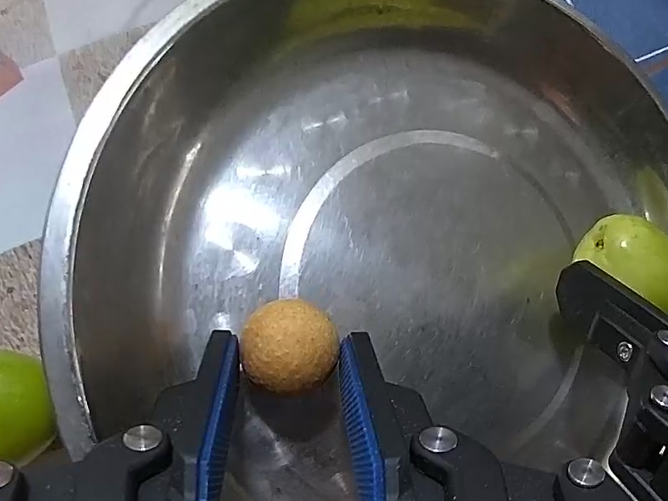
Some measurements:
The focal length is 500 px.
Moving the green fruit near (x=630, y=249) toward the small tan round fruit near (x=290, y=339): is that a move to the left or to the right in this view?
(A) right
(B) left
(B)
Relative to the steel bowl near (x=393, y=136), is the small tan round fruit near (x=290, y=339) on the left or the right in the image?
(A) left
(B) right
(A)
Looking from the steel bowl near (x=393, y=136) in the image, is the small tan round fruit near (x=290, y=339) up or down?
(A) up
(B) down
(B)
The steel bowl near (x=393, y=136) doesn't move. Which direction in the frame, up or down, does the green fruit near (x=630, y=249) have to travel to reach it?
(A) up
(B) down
(A)
